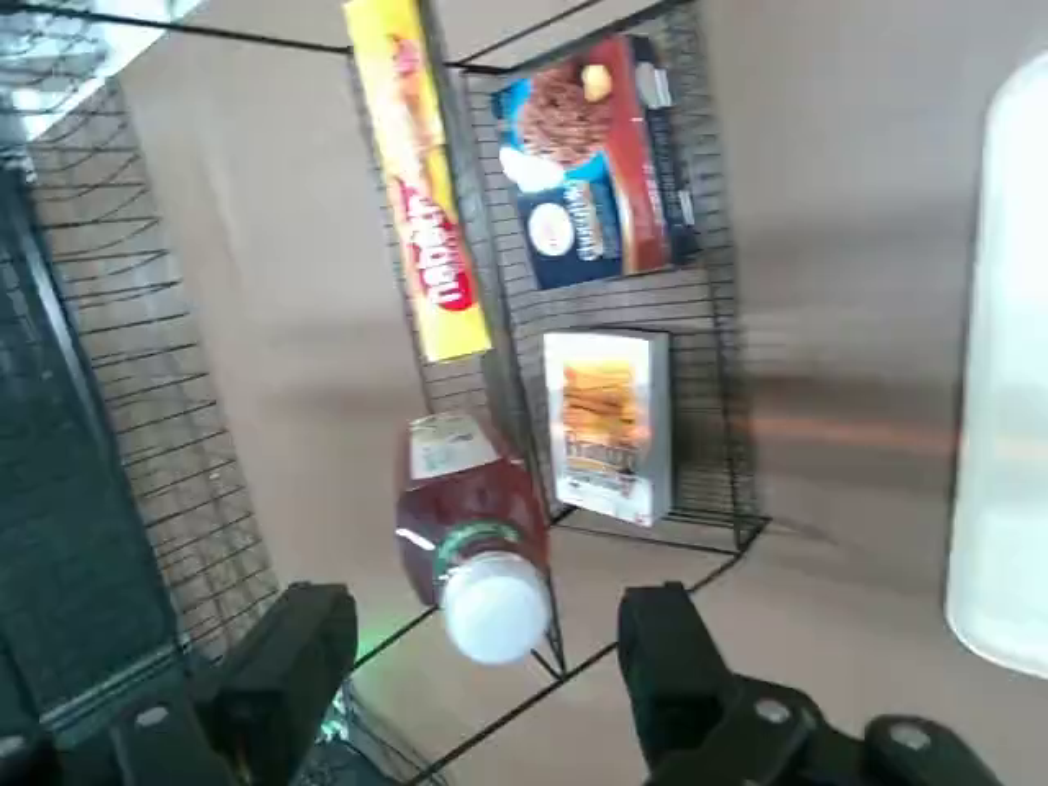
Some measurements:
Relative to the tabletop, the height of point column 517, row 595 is 12.3 in.
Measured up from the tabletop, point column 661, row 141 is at 1.4 in.
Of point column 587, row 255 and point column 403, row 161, point column 587, row 255 is lower.
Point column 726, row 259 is 0.0 in above the tabletop.
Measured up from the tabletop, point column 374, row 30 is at 8.6 in.
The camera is 18.3 in above the tabletop.
